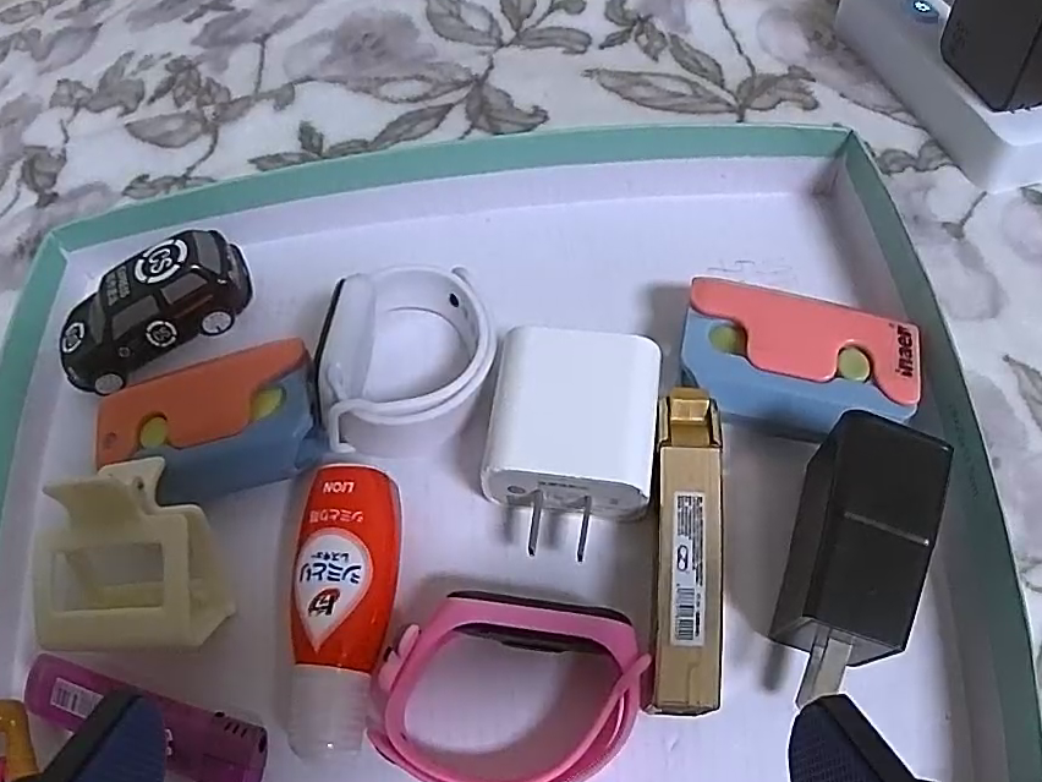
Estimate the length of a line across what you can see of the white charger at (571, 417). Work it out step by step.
Physical size ≈ 4.7 cm
Opposite edges: (563, 512), (580, 331)
Size in pixels = √((580 − 563)² + (512 − 331)²) = 182 px
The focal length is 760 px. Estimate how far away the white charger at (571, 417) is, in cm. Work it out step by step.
Distance = focal length × physical size / size in pixels = 760 × 4.7 / 182 = 19.6 cm
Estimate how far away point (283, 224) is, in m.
0.253
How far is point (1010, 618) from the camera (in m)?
0.152
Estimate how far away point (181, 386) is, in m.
0.212
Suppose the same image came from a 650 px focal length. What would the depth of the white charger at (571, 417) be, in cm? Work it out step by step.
Distance = focal length × physical size / size in pixels = 650 × 4.7 / 182 = 16.8 cm
